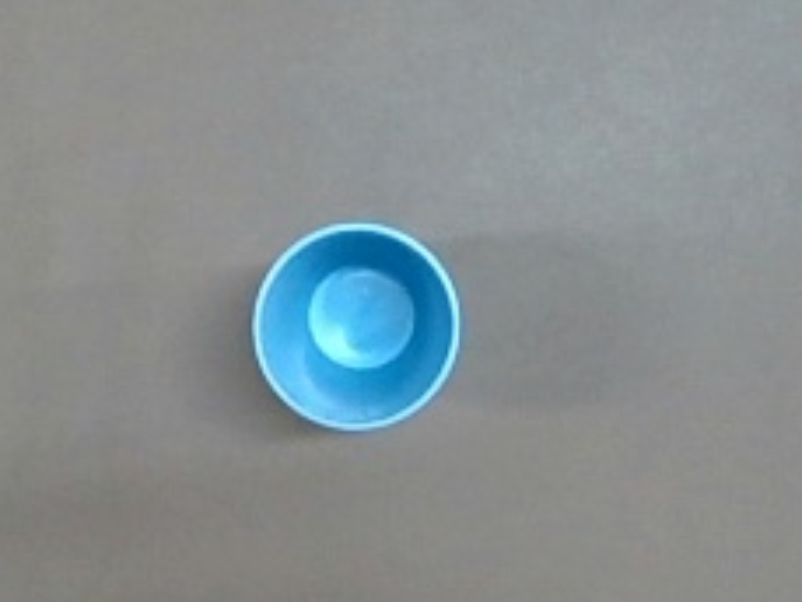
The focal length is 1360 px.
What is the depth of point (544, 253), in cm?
61.2
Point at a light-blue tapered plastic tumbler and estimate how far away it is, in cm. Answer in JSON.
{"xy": [358, 316], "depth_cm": 62.0}
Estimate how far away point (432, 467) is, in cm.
62.9
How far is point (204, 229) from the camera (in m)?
0.62
